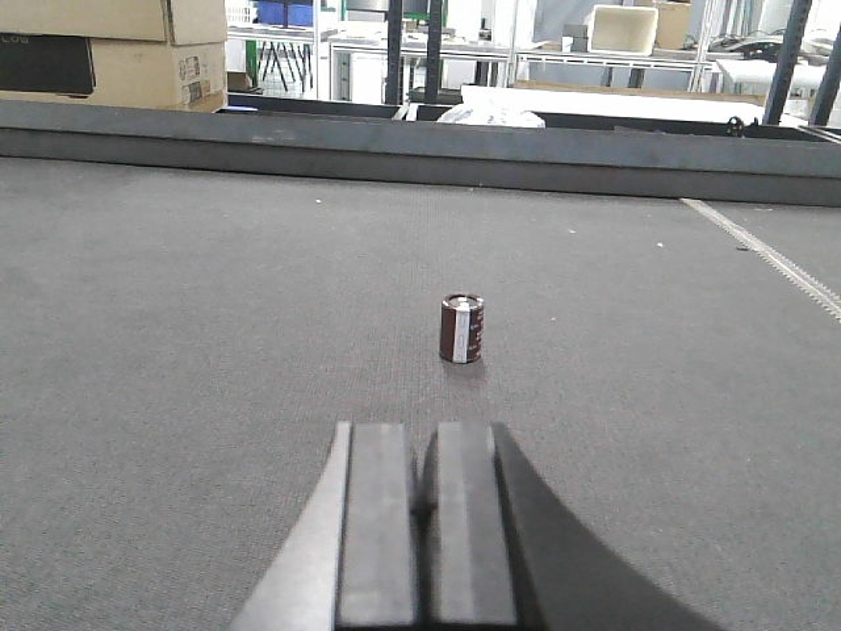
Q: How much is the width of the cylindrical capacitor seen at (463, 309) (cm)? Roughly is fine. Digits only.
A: 3
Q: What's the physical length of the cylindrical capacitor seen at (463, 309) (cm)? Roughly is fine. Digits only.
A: 5
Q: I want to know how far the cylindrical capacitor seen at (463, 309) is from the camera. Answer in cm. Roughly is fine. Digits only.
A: 45
